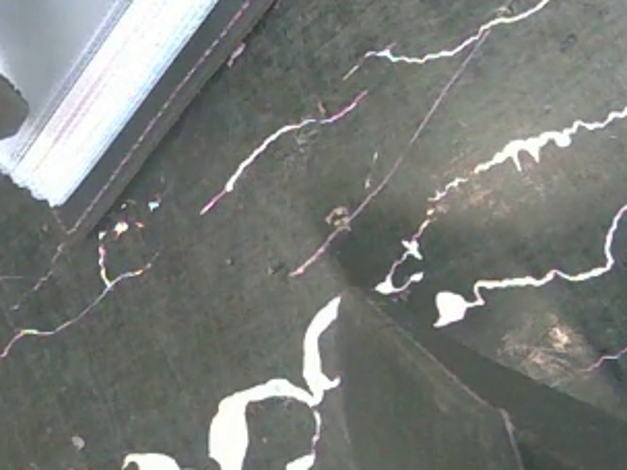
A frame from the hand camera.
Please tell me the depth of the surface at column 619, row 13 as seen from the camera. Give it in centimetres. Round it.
Around 18 centimetres.
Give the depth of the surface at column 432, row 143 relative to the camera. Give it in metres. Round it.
Around 0.20 metres.
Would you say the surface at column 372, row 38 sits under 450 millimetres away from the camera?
Yes.
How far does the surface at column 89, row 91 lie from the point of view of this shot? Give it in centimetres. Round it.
Around 23 centimetres.
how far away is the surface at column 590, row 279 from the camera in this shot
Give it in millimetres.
Around 192 millimetres.
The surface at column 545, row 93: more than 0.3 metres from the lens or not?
No.
